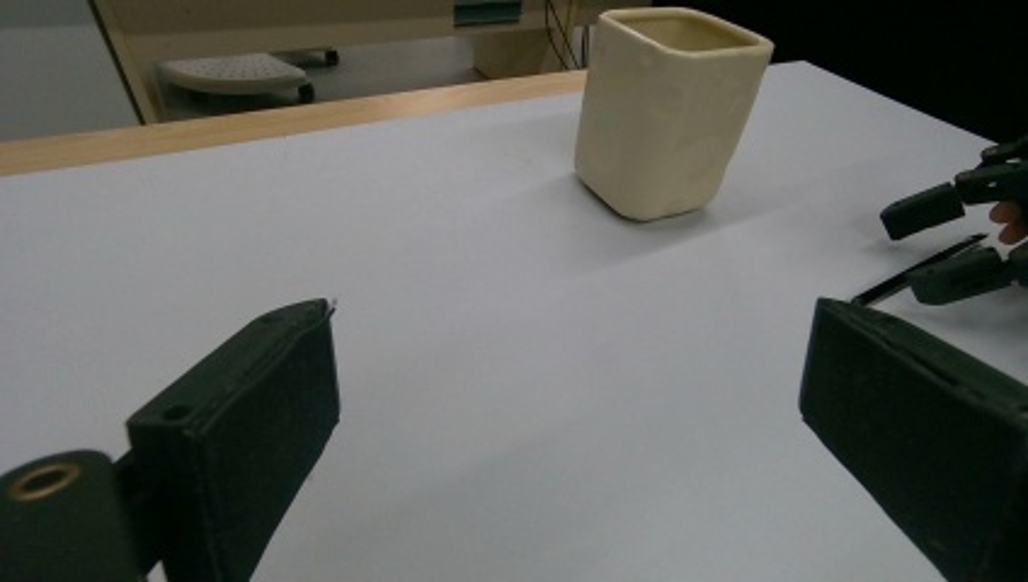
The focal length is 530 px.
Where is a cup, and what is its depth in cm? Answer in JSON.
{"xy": [675, 61], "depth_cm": 26.5}
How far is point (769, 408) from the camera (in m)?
0.237
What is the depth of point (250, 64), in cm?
168.6
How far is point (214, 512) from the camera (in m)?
0.060
